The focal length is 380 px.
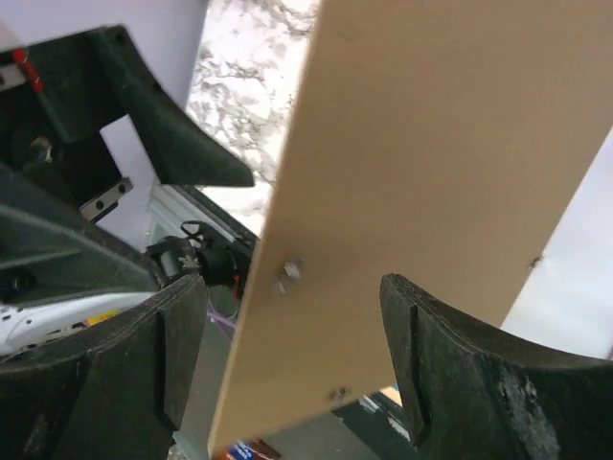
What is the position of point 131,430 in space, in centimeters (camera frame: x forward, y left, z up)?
(8.3, 4.0, -4.5)

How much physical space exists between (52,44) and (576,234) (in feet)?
1.363

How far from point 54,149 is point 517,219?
320 millimetres

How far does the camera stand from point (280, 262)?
6.32 inches

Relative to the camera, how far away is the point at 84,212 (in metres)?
0.221

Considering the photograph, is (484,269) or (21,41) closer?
(484,269)

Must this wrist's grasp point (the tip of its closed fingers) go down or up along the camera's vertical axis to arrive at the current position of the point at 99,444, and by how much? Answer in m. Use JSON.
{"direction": "down", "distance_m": 0.021}

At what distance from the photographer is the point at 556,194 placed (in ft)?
1.030

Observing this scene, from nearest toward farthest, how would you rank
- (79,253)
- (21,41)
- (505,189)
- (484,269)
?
(79,253)
(505,189)
(484,269)
(21,41)

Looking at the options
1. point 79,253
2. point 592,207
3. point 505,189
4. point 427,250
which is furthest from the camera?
point 592,207

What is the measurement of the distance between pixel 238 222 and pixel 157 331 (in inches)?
21.47

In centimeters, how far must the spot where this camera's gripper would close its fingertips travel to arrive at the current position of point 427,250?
11.4

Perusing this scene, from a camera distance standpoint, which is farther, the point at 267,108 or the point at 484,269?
the point at 267,108

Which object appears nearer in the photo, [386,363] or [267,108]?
[386,363]

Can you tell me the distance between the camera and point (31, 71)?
0.617 feet

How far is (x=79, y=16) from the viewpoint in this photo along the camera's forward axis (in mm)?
569

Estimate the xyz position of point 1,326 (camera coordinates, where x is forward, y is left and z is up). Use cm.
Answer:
(43.4, 36.0, -11.0)

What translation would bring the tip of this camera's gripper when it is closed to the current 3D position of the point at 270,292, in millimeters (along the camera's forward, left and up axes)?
(16, 11, -7)

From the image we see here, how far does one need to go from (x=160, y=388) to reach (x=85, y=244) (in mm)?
88

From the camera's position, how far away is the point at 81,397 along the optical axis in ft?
0.214

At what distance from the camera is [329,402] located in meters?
0.242

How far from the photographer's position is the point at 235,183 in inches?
9.39

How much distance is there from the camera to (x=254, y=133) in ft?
1.955

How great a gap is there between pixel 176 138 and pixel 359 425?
17.41 inches

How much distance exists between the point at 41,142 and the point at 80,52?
0.056m

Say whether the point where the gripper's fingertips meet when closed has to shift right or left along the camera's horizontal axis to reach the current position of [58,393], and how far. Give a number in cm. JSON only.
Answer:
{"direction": "left", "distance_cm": 3.4}

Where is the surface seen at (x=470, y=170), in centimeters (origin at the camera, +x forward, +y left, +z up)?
(22.1, -9.5, 3.7)
